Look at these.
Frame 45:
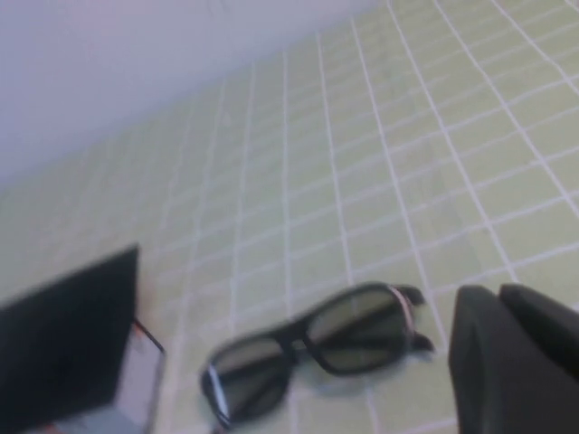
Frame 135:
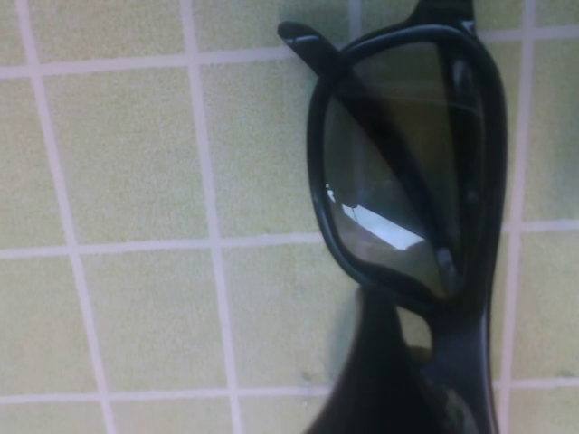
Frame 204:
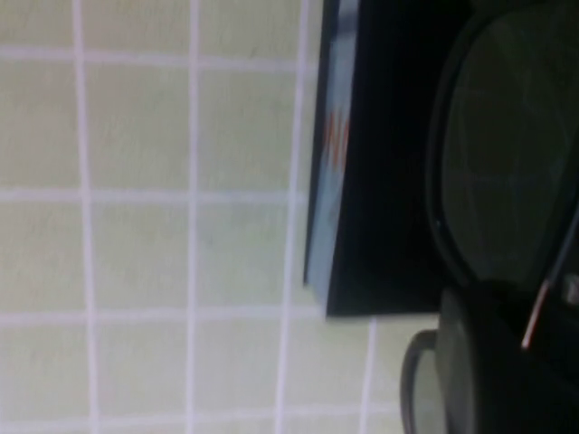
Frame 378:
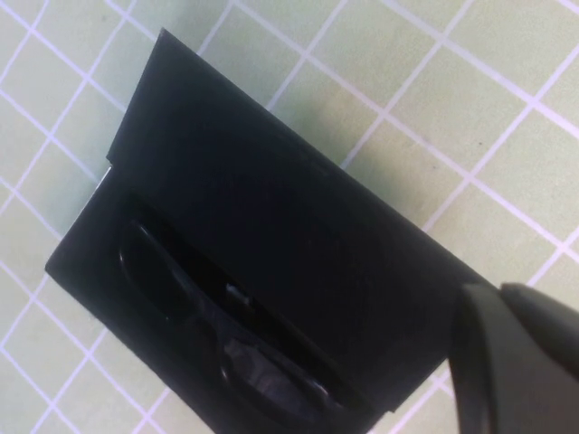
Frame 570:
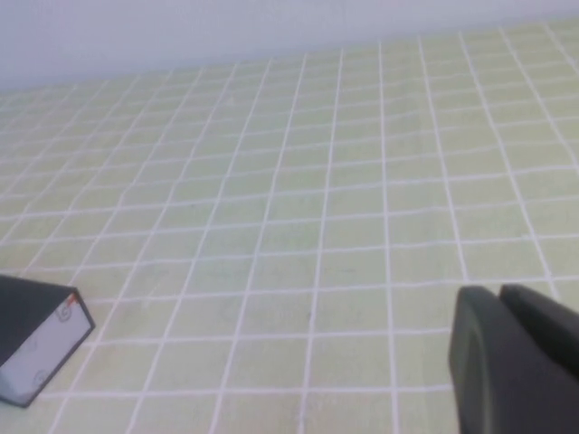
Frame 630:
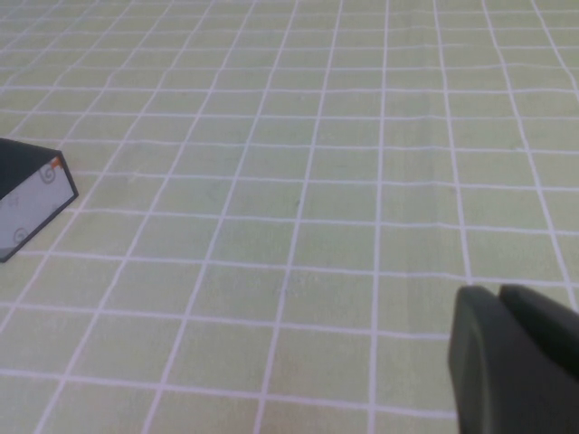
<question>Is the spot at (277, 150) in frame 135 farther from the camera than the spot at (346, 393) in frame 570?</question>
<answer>no</answer>
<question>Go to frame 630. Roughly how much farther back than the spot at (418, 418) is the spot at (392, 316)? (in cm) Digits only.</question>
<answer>4.2</answer>
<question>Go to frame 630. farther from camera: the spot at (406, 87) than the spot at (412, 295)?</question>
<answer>yes</answer>
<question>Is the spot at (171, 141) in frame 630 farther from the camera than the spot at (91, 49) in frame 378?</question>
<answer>yes</answer>
